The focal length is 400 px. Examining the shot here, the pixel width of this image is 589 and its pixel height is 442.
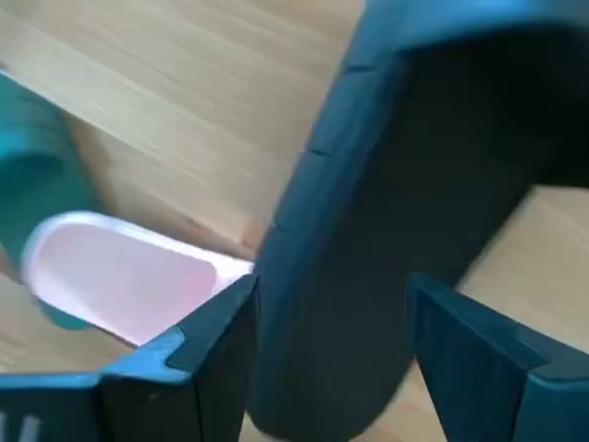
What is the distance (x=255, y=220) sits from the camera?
1.116 ft

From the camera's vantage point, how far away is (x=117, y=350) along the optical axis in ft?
1.18

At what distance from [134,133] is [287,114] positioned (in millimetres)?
134

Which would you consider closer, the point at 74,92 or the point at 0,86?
the point at 0,86

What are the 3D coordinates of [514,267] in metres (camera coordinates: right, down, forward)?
(0.181, 0.038, 0.323)

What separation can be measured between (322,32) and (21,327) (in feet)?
1.23

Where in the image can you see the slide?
(392, 184)

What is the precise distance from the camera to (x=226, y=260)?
0.31 metres

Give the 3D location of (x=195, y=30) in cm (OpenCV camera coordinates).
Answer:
(-8.3, -16.1, 33.5)

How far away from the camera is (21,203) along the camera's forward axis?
331mm

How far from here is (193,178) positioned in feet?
1.12

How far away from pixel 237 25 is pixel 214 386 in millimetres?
328

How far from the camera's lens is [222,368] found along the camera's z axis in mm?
71

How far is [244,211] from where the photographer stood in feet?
1.12

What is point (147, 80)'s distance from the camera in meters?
0.34

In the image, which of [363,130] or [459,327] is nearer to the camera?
[459,327]

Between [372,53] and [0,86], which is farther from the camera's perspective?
[0,86]

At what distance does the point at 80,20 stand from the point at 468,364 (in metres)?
0.40
